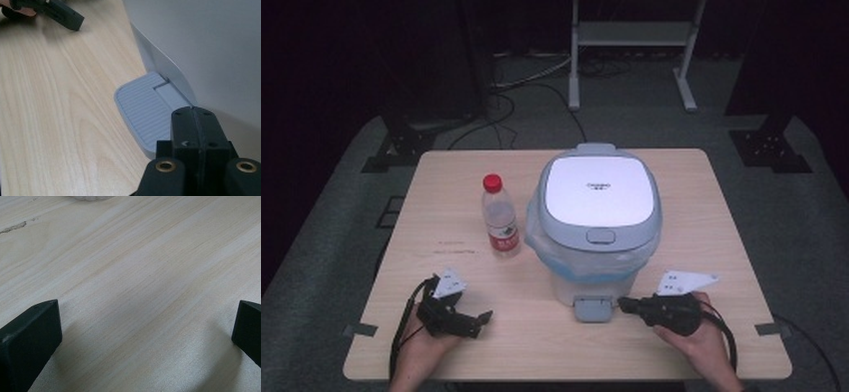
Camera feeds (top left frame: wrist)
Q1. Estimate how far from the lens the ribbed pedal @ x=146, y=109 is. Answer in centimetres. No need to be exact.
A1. I'd estimate 16 centimetres.

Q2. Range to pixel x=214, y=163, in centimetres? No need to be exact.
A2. The camera is 7 centimetres from pixel x=214, y=163.

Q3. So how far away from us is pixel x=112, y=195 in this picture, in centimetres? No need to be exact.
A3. That's 15 centimetres.

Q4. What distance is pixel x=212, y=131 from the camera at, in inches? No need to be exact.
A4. The camera is 3 inches from pixel x=212, y=131.

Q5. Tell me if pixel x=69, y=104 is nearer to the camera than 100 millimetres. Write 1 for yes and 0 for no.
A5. 0

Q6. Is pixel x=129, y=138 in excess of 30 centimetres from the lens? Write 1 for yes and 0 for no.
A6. 0

